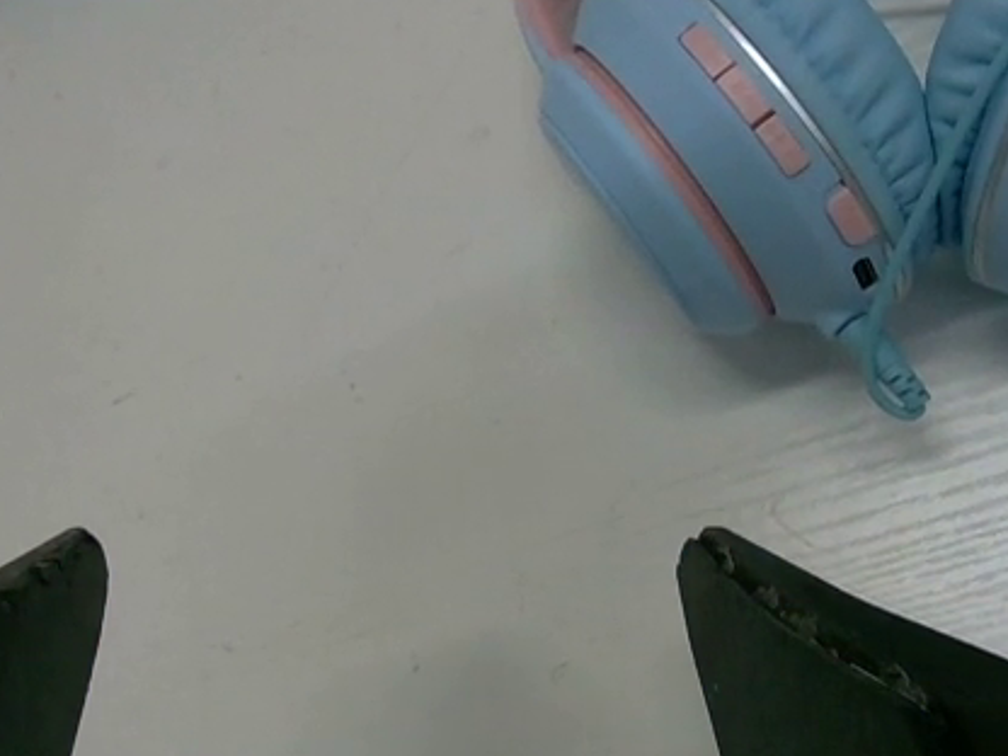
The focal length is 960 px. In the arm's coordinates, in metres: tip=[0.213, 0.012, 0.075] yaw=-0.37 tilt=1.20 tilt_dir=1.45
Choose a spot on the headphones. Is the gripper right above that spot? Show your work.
Headphones: at (735, 98)
Going straight down, the gripper lands at: (599, 588)
Error right in the picture ≈ 0.056 m
Error up in the picture ≈ 0.069 m
Picture right, in the arm's axes = (cos(yaw), sin(yaw)) = (cos(-0.37), sin(-0.37)) = (0.932, -0.362)
Picture up, in the arm's axes = (-sin(yaw), cos(yaw)) = (0.362, 0.932)
Move = error right × picture right + error up × picture up = 0.056 × (0.932, -0.362) + 0.069 × (0.362, 0.932) = (0.077, 0.044) m
New position = tip + move = (0.213, 0.012) + (0.077, 0.044) = (0.290, 0.056) m
Distance to move = √(0.077² + 0.044²) = 0.089 m
Lined up (within 0.02 m)? 0.089 ≥ 0.02, so no
